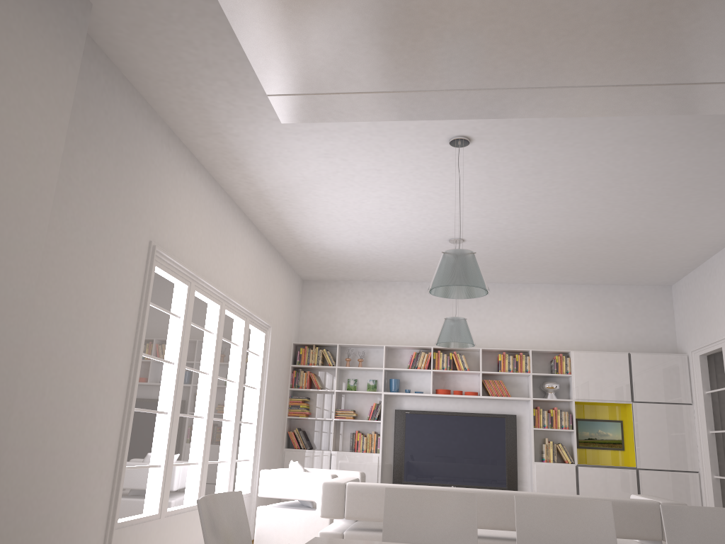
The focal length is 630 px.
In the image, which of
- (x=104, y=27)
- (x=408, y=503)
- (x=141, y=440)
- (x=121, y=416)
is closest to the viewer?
(x=408, y=503)

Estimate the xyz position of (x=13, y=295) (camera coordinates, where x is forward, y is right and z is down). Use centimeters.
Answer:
(300, -167, 18)

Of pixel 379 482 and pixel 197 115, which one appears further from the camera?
pixel 379 482

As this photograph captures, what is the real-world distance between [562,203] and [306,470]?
13.1ft

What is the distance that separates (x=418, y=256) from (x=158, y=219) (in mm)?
4022

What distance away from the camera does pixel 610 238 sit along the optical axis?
23.3 ft

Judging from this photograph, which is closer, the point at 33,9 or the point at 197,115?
the point at 33,9

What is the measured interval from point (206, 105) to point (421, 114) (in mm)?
1627

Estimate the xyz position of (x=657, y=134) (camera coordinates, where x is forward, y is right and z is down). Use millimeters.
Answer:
(4764, 2238, -945)

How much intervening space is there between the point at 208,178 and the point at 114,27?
84.0 inches

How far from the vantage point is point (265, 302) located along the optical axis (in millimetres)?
7727

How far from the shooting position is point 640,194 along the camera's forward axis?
19.3 feet

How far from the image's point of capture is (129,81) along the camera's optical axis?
14.5ft

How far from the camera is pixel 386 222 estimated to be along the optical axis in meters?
6.95

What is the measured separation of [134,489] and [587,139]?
14.2 ft

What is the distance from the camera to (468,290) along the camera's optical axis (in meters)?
4.85

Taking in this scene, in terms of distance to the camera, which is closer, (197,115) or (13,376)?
(13,376)

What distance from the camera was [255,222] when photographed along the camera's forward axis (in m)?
7.17

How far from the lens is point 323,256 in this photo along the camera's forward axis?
8382mm

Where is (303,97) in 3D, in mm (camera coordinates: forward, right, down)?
(4167, -392, -1071)

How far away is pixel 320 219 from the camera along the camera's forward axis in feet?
22.9

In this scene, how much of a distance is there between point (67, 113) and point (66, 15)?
0.52 meters

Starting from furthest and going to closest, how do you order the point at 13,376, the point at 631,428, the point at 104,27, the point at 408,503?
1. the point at 631,428
2. the point at 104,27
3. the point at 408,503
4. the point at 13,376
